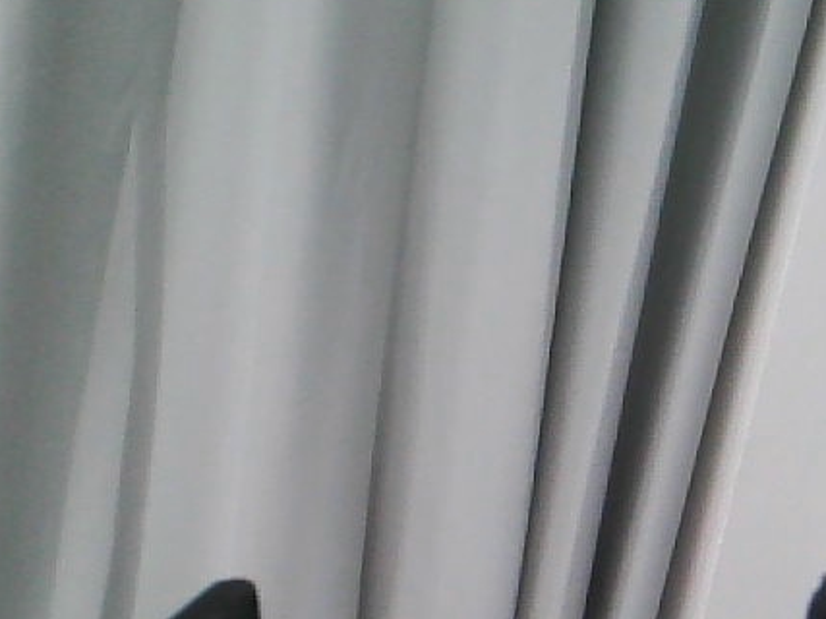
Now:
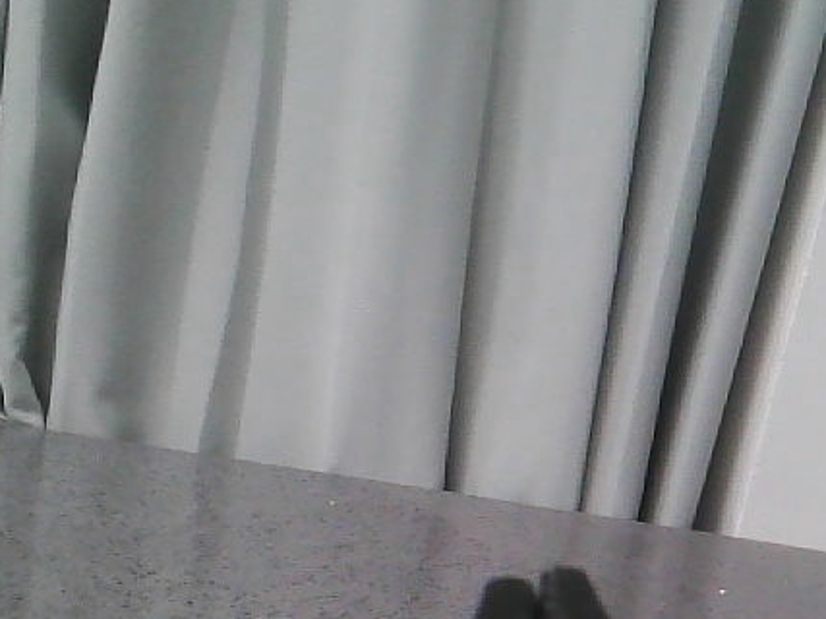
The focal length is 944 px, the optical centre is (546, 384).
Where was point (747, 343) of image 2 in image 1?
[665, 604]
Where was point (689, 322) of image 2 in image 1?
[604, 587]
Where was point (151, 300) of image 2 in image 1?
[11, 610]
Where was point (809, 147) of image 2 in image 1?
[721, 412]
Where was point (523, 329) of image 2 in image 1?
[426, 611]
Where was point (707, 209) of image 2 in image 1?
[618, 475]
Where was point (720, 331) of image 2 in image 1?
[636, 601]
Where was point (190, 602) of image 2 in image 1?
out of view
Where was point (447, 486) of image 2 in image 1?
out of view
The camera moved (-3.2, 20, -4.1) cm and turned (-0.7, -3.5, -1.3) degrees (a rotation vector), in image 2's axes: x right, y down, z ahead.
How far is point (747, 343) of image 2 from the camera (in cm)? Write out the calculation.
In image 1: (665, 604)
Lens distortion: small
Without the rotation = (665, 604) rotated by (0.7, 3.5, 1.3) degrees = (719, 597)
Parallax in y = 597 - 343 = 254 px
Pixels from centre = 597 - 384 = 213 px
Depth = (focal length · move down - pixels from centre · move ahead) / parallax = (944 · 20 - 213 · (-4.1)) / 254 = (18880 - (-873.3)) / 254 = 19753.3 / 254 = 77.8 cm
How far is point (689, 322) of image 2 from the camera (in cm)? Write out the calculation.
In image 1: (604, 587)
Lens distortion: small
Without the rotation = (604, 587) rotated by (0.7, 3.5, 1.3) degrees = (657, 578)
Parallax in y = 578 - 322 = 256 px
Pixels from centre = 578 - 384 = 194 px
Depth = (focal length · move down - pixels from centre · move ahead) / parallax = (944 · 20 - 194 · (-4.1)) / 256 = (18880 - (-795.4)) / 256 = 19675.4 / 256 = 76.9 cm
